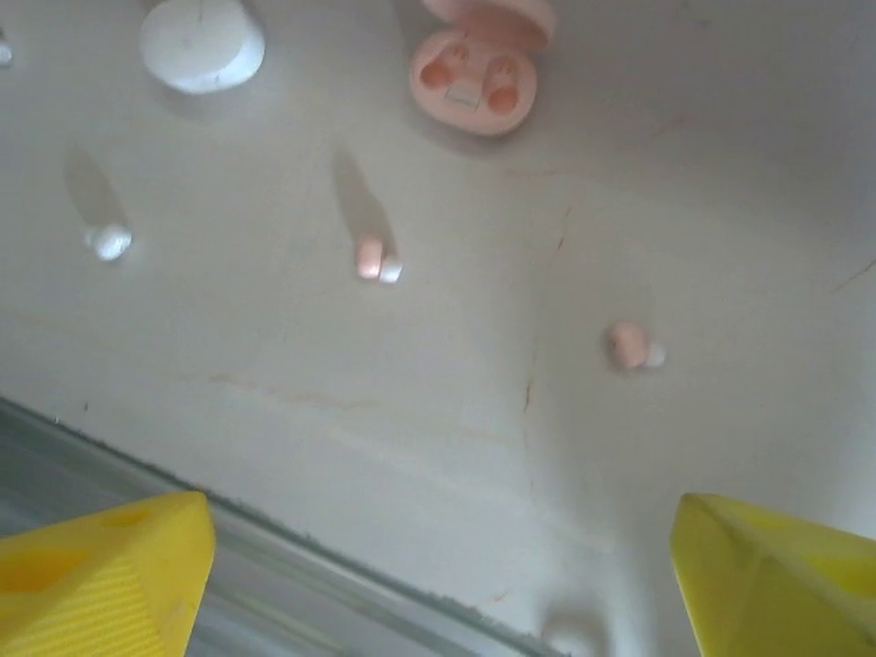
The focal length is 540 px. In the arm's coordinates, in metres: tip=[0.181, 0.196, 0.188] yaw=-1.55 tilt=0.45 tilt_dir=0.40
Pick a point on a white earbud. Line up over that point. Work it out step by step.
White earbud: pixel (107, 241)
Where the gripper would land: (504, 379)
Error right in the image ≈ -0.216 m
Error up in the image ≈ 0.070 m
Image right, in the arm's axes = (cos(yaw), sin(yaw)) = (cos(-1.55), sin(-1.55)) = (0.021, -1.000)
Image up, in the arm's axes = (-sin(yaw), cos(yaw)) = (1.000, 0.021)
Move = error right × image right + error up × image up = -0.216 × (0.021, -1.000) + 0.070 × (1.000, 0.021) = (0.065, 0.217) m
Goal = tip + move = (0.181, 0.196) + (0.065, 0.217) = (0.246, 0.413) m
Distance to move = √(0.065² + 0.217²) = 0.227 m
Lined up before moving (within 0.02 m)? 0.227 ≥ 0.02, so no
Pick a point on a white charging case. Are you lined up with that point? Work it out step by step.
White charging case: pixel (203, 43)
Where the gripper would land: (504, 379)
Error right in the image ≈ -0.144 m
Error up in the image ≈ 0.163 m
Image right, in the arm's axes = (cos(yaw), sin(yaw)) = (cos(-1.55), sin(-1.55)) = (0.021, -1.000)
Image up, in the arm's axes = (-sin(yaw), cos(yaw)) = (1.000, 0.021)
Move = error right × image right + error up × image up = -0.144 × (0.021, -1.000) + 0.163 × (1.000, 0.021) = (0.160, 0.147) m
Goal = tip + move = (0.181, 0.196) + (0.160, 0.147) = (0.341, 0.343) m
Distance to move = √(0.160² + 0.147²) = 0.217 m
Lined up (within 0.02 m)? 0.217 ≥ 0.02, so no
